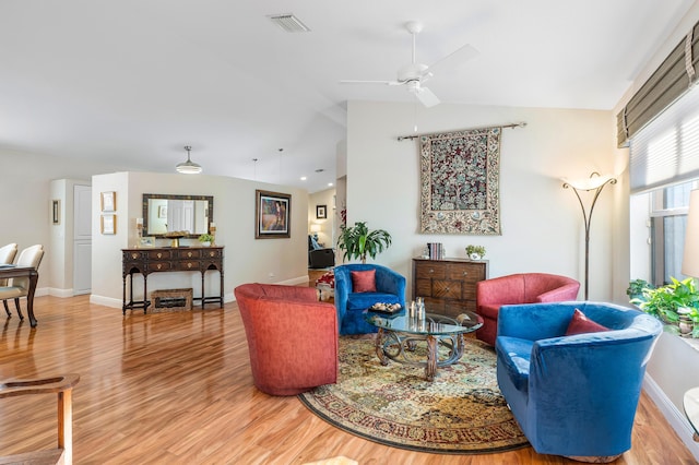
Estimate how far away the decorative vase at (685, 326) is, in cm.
228.3
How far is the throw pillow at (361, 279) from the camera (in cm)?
459.4
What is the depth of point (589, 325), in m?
2.414
